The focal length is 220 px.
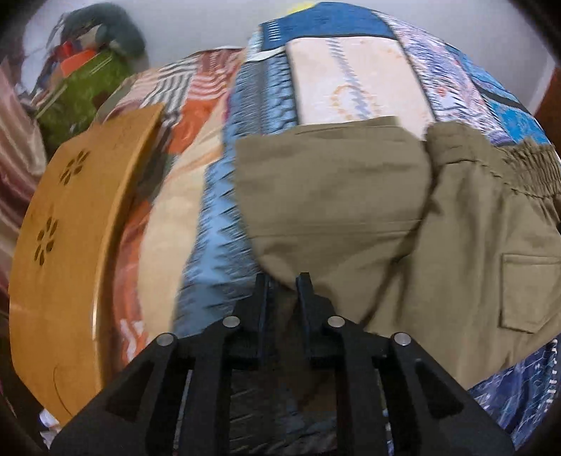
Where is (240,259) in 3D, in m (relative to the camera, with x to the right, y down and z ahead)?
(-0.027, 0.021, 0.144)

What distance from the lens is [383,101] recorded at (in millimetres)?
181

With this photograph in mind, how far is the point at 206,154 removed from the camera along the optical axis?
21.0 centimetres

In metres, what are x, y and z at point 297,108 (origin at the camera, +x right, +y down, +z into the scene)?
(0.016, -0.111, 0.181)

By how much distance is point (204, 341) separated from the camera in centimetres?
6.5

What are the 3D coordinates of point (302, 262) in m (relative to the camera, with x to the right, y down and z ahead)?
(0.013, 0.020, 0.125)

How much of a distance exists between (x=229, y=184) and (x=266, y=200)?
0.055m

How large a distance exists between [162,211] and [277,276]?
13.4 centimetres

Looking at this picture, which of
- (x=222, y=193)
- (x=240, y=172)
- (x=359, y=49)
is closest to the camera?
(x=240, y=172)

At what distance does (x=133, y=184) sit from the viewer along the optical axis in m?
0.220

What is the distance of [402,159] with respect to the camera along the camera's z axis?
135mm

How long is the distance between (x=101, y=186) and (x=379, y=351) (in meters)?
0.315

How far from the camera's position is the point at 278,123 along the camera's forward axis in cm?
17.6

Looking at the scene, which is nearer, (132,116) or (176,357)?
(176,357)

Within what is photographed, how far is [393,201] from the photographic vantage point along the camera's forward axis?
126 millimetres

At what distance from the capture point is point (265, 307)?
0.089 meters

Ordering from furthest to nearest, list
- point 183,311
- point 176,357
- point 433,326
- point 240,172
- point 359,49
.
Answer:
point 359,49 → point 240,172 → point 183,311 → point 433,326 → point 176,357

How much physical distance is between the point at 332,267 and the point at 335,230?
2.2 cm

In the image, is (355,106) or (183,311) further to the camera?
(355,106)

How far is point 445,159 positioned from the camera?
5.10 inches

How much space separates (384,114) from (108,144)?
1.265ft

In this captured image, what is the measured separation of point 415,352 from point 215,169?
7.69 inches

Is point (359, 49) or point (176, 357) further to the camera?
point (359, 49)
